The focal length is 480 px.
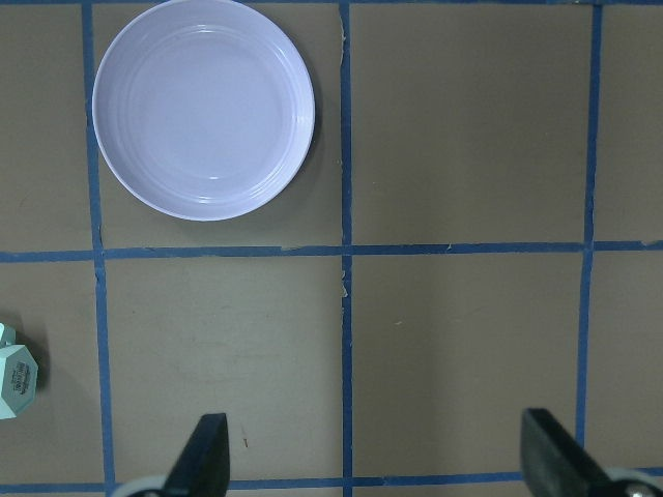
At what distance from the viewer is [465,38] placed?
18.19 inches

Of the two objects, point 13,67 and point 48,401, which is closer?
point 13,67

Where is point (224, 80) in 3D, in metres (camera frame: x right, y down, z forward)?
(-0.107, -0.160, 0.458)

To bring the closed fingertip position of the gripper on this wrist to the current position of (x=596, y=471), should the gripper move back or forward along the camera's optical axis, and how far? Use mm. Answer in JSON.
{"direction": "back", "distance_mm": 48}

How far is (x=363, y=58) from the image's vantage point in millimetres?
462

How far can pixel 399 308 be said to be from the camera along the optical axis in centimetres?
48.3

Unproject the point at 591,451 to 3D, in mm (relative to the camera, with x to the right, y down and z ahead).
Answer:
(269, 216, 503)

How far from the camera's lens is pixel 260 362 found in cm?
48.6

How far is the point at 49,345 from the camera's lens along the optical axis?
1.573 feet

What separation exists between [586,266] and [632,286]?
0.173 ft

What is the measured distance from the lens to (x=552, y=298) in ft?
1.596

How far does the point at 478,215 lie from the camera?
47.7cm

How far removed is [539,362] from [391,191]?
23.4cm

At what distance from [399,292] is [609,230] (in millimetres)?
221

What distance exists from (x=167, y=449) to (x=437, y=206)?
0.371 metres

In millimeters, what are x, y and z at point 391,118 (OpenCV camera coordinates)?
(54, -126, 467)

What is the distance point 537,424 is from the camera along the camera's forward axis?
0.446 feet

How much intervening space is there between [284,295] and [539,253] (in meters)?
0.260

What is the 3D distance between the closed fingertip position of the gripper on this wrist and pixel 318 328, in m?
0.326

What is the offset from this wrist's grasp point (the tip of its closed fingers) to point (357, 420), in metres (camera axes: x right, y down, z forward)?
(0.011, 0.120, 0.333)

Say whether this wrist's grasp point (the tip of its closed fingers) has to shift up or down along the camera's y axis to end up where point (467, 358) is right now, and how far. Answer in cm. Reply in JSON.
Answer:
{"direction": "down", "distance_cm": 5.5}

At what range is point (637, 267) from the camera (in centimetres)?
48.6

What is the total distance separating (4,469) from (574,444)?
22.58 inches

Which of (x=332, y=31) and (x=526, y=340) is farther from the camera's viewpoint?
(x=526, y=340)
